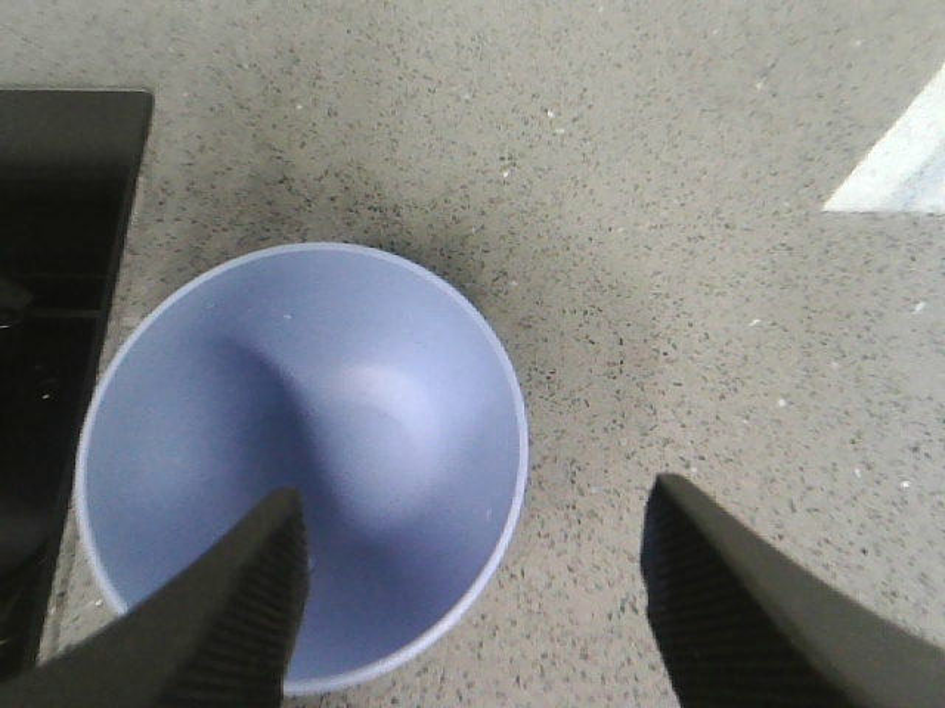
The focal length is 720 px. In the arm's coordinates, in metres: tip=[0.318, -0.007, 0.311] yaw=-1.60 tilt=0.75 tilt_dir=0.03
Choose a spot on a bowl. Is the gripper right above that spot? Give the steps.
Bowl: at (327, 369)
Spot straight below the gripper: (509, 596)
Error right in the image ≈ -0.072 m
Error up in the image ≈ 0.090 m
Image right, in the arm's axes = (cos(yaw), sin(yaw)) = (cos(-1.60), sin(-1.60)) = (-0.029, -1.000)
Image up, in the arm's axes = (-sin(yaw), cos(yaw)) = (1.000, -0.029)
Move = error right × image right + error up × image up = -0.072 × (-0.029, -1.000) + 0.090 × (1.000, -0.029) = (0.092, 0.069) m
Target = tip + move = (0.318, -0.007) + (0.092, 0.069) = (0.410, 0.062) m
Distance to move = √(0.092² + 0.069²) = 0.115 m
Lined up (within 0.02 m)? 0.115 ≥ 0.02, so no
